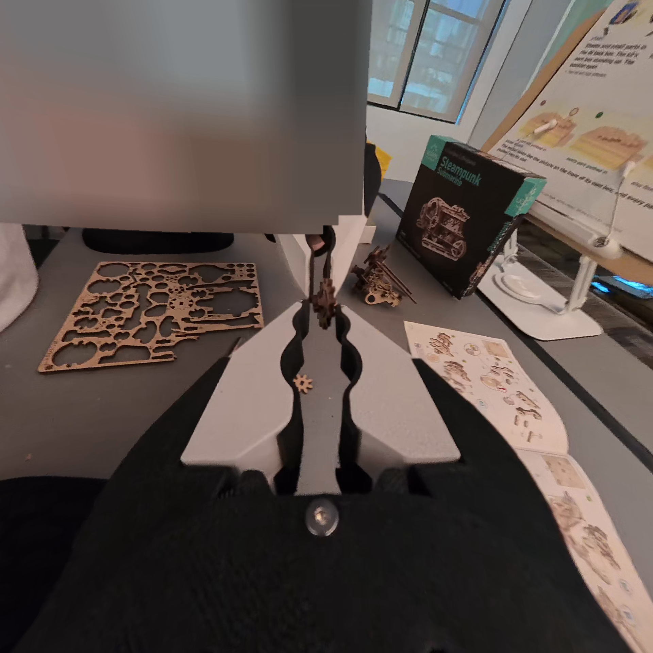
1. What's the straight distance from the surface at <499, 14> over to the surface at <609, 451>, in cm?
382 centimetres
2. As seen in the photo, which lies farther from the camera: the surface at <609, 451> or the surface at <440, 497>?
the surface at <609, 451>
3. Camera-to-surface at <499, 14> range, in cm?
243 centimetres
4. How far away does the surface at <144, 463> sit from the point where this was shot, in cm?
6 centimetres
